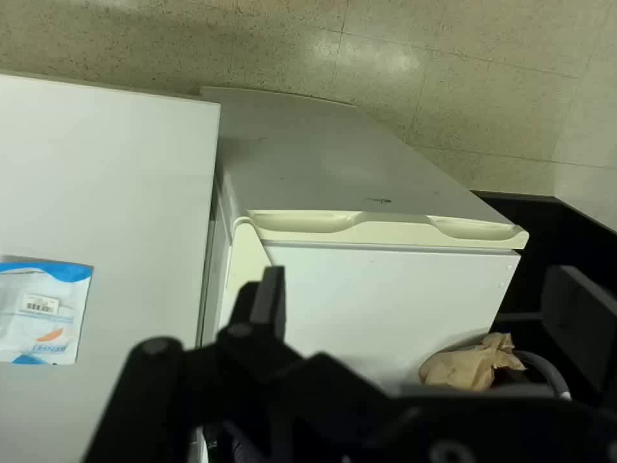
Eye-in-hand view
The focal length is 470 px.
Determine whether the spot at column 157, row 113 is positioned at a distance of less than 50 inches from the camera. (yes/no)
yes

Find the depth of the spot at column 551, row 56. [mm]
The depth is 1503 millimeters.

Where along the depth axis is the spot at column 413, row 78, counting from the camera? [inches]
56.6 inches or so.

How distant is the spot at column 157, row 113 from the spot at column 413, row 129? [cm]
The distance is about 99.4 centimeters.

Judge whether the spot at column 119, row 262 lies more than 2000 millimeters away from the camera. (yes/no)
no

